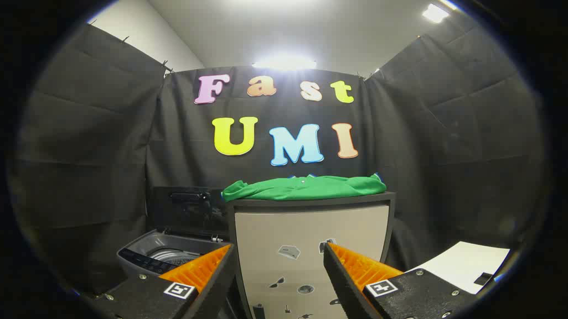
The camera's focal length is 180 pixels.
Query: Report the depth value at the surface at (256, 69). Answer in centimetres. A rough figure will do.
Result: Around 137 cm.
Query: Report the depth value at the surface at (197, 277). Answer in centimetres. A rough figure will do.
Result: Around 8 cm.
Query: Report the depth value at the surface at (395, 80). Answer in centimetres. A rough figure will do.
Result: Around 102 cm.
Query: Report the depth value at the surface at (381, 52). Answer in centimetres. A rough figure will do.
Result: Around 206 cm.
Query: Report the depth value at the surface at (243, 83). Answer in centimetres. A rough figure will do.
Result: Around 131 cm.
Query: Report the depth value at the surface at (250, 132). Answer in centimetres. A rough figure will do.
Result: Around 123 cm.
